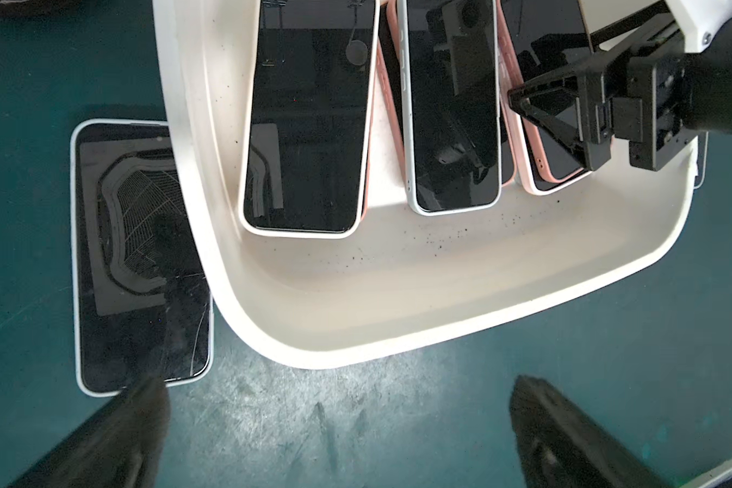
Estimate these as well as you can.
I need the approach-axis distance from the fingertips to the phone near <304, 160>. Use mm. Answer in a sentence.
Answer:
For the fingertips to be even with the phone near <304, 160>, the arm must advance 136 mm.
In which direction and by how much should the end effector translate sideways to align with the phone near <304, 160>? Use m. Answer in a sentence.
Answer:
Measured sideways from the fingers, the position of the phone near <304, 160> is 0.021 m to the left.
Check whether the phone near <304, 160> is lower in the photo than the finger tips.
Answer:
No.
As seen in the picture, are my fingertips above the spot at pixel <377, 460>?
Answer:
Yes.
